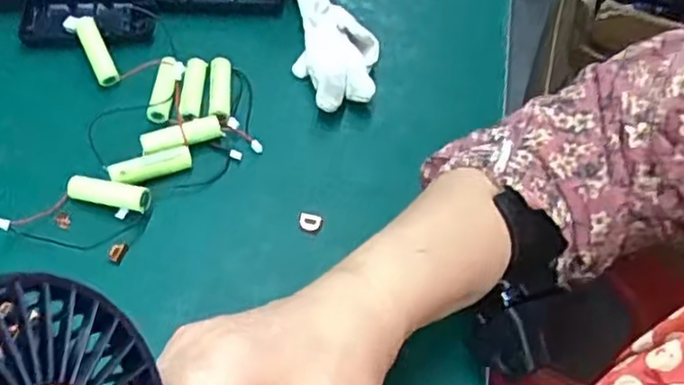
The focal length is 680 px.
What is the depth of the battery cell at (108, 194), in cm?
39.8
